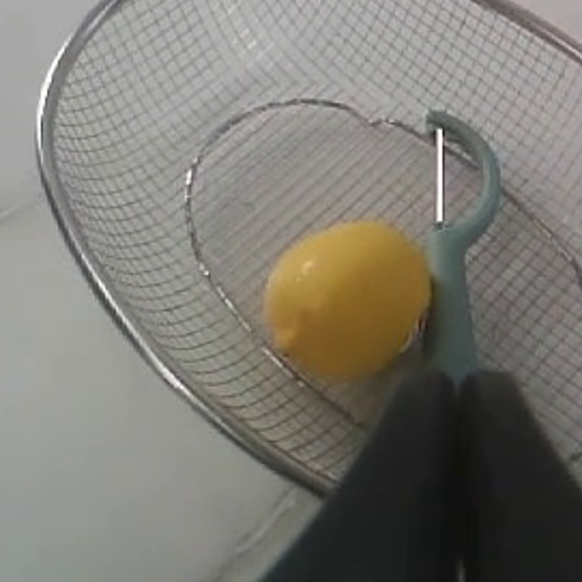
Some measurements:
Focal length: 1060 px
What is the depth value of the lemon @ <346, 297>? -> 38.8 cm
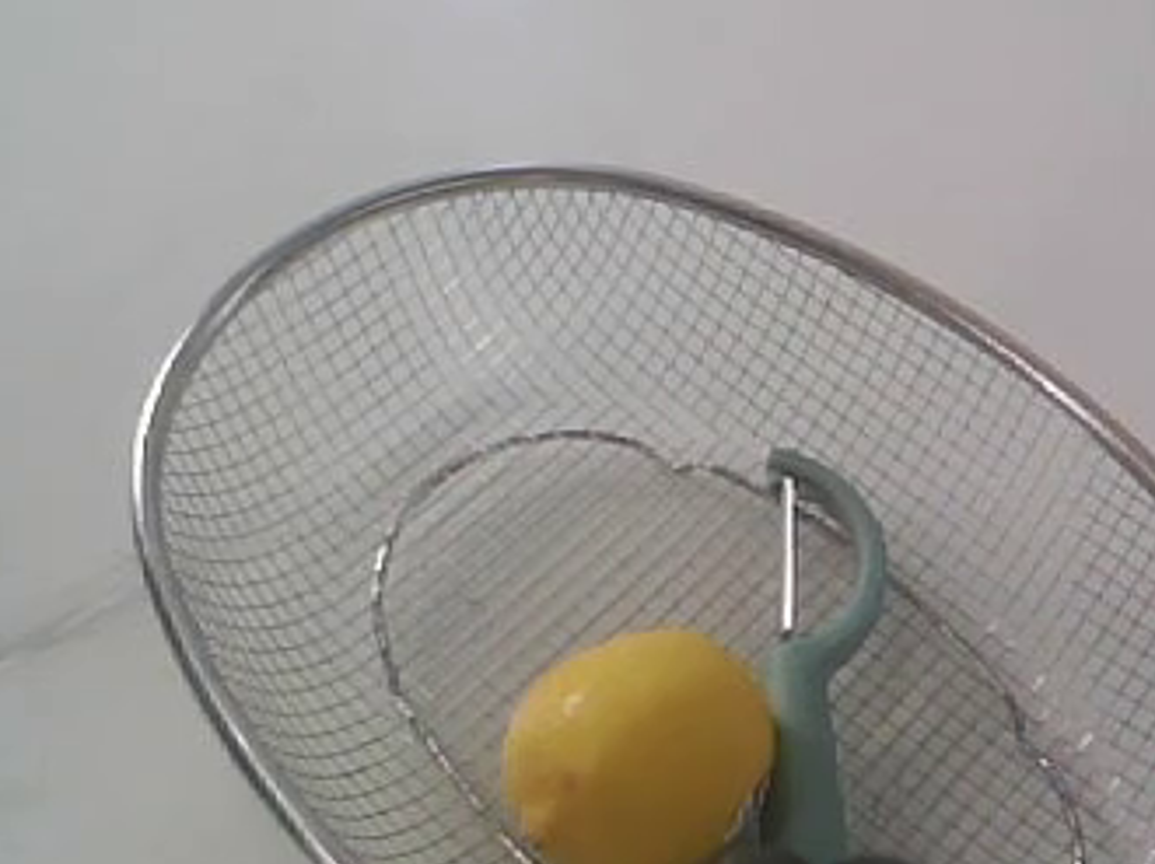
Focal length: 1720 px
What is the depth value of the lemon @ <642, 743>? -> 39.0 cm
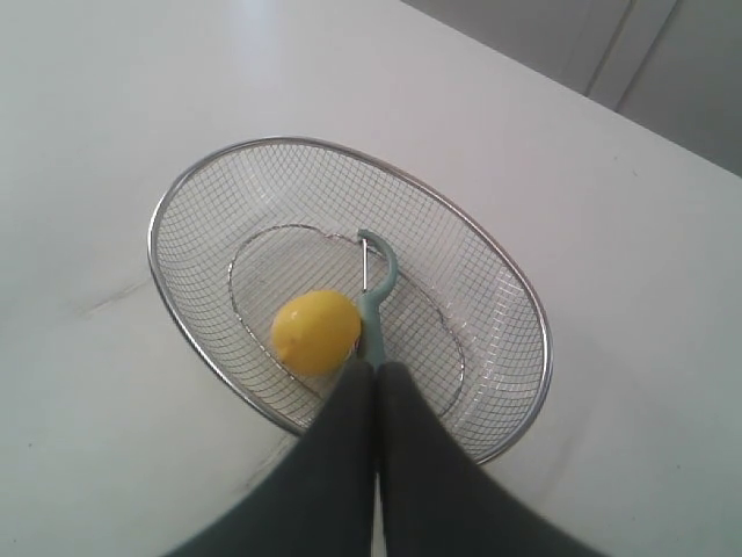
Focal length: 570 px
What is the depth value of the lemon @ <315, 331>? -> 38.9 cm
